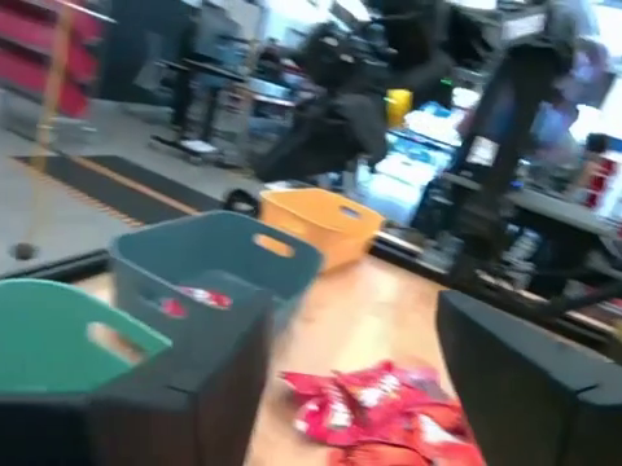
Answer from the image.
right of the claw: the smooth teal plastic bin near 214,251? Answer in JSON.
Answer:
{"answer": false}
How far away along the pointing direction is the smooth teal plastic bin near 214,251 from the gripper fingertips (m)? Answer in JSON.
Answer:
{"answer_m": 0.367}
